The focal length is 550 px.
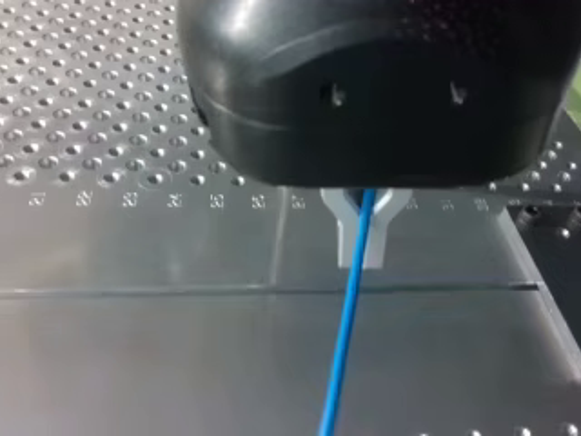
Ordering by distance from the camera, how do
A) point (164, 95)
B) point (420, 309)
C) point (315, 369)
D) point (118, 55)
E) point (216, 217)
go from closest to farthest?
point (315, 369), point (420, 309), point (216, 217), point (164, 95), point (118, 55)

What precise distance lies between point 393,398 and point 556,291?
0.327ft

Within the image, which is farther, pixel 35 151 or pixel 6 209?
pixel 35 151

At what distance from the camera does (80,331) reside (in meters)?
0.212

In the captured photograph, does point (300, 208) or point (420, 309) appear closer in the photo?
point (420, 309)

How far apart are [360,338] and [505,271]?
0.281 ft

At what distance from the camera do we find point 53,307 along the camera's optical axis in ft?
0.714

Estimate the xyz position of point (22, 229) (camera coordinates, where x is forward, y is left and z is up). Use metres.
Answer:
(0.243, 0.114, -0.005)

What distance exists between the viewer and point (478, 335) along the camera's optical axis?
231 mm

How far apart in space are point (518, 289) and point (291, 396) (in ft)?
0.398

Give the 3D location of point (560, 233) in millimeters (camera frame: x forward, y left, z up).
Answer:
(276, -138, -8)

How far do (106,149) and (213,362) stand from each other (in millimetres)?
135

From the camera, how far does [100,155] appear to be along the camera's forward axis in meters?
0.284

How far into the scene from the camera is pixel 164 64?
35.0cm

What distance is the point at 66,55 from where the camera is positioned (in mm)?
343

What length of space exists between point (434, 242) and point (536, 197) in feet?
0.257

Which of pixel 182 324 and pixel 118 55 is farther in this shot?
pixel 118 55

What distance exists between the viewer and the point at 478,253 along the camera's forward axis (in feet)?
0.869

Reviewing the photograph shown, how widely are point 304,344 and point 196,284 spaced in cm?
5.2

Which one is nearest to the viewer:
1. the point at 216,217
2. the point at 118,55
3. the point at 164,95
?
the point at 216,217

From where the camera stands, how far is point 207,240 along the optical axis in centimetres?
25.1

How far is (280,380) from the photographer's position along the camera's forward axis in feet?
0.675

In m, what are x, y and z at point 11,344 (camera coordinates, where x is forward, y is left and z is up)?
(0.205, 0.101, -0.046)
